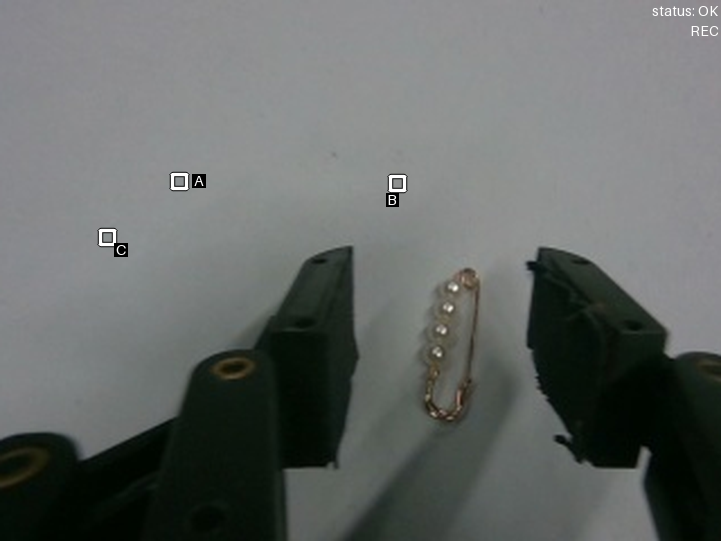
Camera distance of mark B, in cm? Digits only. 13.7
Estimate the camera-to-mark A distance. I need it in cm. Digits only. 13.6
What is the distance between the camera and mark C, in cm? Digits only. 12.8
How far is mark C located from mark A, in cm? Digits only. 2.3
